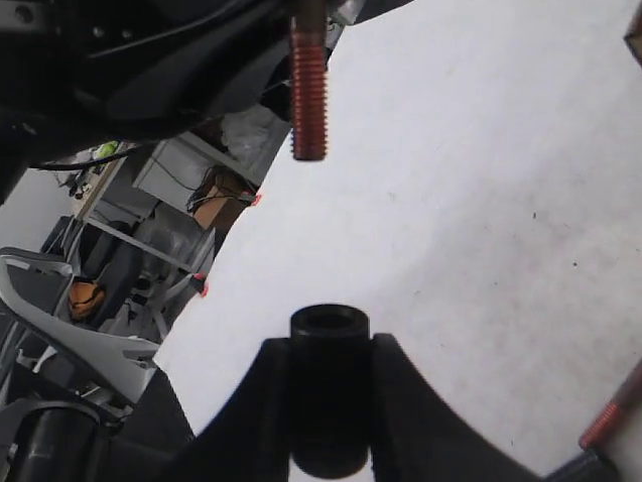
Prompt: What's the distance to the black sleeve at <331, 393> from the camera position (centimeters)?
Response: ~10.2 centimeters

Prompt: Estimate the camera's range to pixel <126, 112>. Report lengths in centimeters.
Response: ~14.9 centimeters

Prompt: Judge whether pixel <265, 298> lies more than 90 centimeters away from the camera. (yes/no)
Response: No

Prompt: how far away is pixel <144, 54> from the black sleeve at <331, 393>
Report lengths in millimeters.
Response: ~106 millimeters

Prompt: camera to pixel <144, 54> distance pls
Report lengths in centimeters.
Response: ~14.0 centimeters

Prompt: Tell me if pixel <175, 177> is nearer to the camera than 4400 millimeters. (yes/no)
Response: Yes

